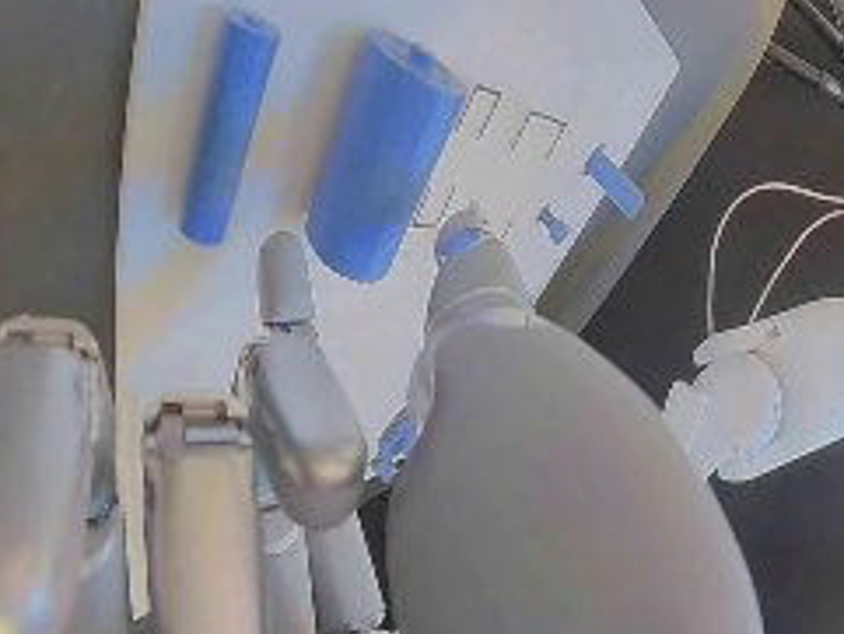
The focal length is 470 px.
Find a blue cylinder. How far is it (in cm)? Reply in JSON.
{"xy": [400, 117], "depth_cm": 12.7}
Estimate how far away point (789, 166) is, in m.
0.573
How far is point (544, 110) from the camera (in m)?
0.223
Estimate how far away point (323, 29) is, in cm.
12.0
